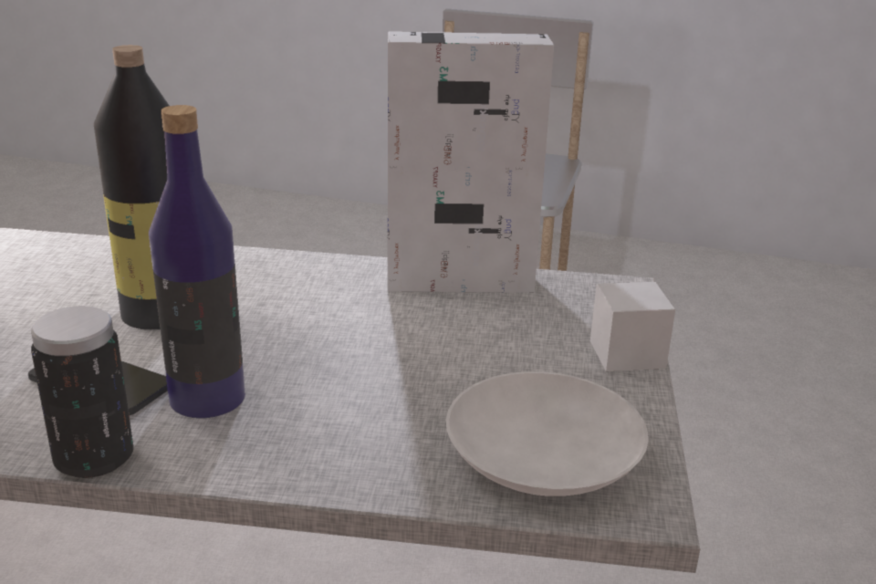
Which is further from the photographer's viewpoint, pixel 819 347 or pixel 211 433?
pixel 819 347

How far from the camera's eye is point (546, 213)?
2.46m

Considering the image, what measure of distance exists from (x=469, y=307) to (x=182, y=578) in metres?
1.06

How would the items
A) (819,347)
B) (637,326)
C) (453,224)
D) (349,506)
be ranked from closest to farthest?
(349,506) → (637,326) → (453,224) → (819,347)

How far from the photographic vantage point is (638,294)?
1.05 metres

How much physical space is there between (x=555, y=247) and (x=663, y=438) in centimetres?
243.0

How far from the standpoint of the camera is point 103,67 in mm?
3731

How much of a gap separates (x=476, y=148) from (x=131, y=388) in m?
0.47

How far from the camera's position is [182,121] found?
33.14 inches

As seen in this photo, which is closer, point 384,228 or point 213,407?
point 213,407

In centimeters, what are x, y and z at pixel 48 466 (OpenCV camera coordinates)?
(-35.5, 15.9, 88.1)

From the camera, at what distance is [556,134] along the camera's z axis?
11.015ft

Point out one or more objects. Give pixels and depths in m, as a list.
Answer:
- bottle (195,280): 0.887 m

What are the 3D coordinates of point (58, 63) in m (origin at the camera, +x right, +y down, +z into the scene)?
(-1.481, -0.893, 3.779)

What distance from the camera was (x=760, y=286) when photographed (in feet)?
10.23

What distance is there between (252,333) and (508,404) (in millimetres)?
325

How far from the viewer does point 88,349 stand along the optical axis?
0.81m

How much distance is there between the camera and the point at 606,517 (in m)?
0.84
